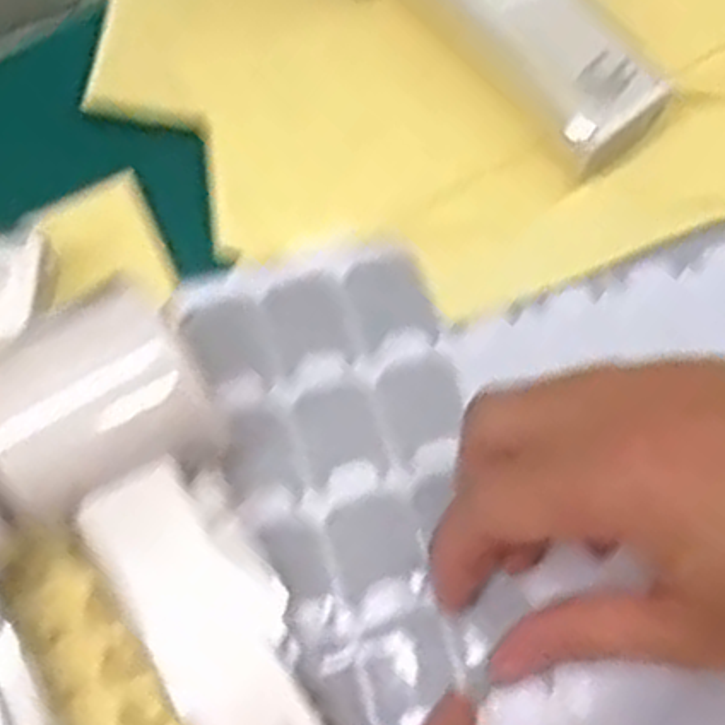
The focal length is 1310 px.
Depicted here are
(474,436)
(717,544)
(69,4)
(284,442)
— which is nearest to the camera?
(717,544)

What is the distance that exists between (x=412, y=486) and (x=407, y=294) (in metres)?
0.06

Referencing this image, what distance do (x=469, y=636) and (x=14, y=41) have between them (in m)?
0.25

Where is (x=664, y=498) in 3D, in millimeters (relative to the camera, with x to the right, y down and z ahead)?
(74, 33, 316)

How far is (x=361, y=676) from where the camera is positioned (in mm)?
369

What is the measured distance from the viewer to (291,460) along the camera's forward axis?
1.279ft

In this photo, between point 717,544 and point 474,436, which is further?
point 474,436

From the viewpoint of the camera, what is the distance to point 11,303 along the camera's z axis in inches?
15.20

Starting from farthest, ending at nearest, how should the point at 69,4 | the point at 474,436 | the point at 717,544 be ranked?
the point at 69,4
the point at 474,436
the point at 717,544

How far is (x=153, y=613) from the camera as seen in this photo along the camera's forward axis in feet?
1.14

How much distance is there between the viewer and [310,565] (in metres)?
0.38

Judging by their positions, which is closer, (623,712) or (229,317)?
(623,712)

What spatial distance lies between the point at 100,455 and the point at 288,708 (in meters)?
0.08

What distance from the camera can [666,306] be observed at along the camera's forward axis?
405 millimetres

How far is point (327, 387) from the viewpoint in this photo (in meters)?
0.40

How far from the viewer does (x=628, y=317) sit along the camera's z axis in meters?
0.41

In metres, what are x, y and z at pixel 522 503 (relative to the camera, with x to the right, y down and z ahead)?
(0.042, 0.037, 0.338)

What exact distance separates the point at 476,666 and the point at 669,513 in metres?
0.08

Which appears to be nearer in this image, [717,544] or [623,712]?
[717,544]

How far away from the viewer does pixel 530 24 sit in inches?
16.72

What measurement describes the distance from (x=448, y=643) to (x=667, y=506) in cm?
8.6

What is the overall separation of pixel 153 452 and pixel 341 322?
80mm

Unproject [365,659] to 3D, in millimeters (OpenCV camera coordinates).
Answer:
(1, 84, 370)
